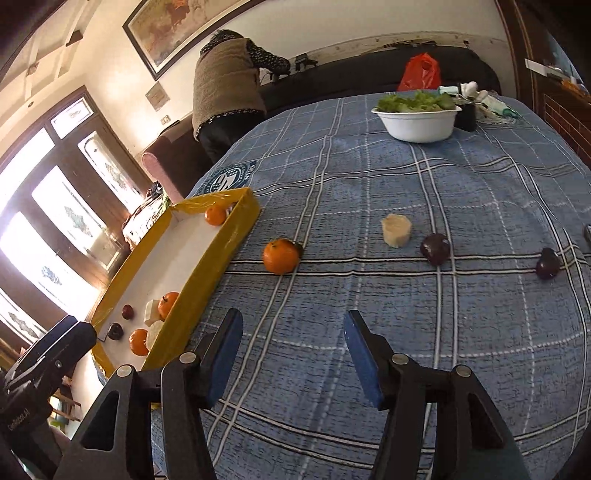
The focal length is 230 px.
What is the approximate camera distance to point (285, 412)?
0.466 feet

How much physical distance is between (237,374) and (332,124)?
0.538 metres

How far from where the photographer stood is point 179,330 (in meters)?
0.211

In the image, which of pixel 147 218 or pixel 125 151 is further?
pixel 125 151

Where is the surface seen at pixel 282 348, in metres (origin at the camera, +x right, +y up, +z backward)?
(-0.009, -0.081, -0.184)

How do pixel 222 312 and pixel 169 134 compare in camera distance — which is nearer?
pixel 222 312

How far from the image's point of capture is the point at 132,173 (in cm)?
257.3

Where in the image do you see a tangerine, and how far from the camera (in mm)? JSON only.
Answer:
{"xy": [281, 256], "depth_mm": 222}

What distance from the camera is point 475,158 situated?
8.59 inches

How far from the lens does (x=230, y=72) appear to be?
81.8cm

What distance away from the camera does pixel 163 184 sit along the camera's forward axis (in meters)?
1.317

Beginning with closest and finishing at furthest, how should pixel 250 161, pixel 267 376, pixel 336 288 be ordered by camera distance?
pixel 267 376 → pixel 336 288 → pixel 250 161

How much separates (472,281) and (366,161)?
23.9 cm

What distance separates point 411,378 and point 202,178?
0.613 m

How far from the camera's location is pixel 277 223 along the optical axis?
298 mm

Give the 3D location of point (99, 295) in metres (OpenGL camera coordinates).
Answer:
(-2.588, -0.545, -2.191)

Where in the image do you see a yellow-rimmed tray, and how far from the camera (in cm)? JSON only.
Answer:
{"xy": [225, 244], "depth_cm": 27.2}

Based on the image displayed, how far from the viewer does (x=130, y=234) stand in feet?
6.978

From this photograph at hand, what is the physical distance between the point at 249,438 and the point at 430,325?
0.166 metres
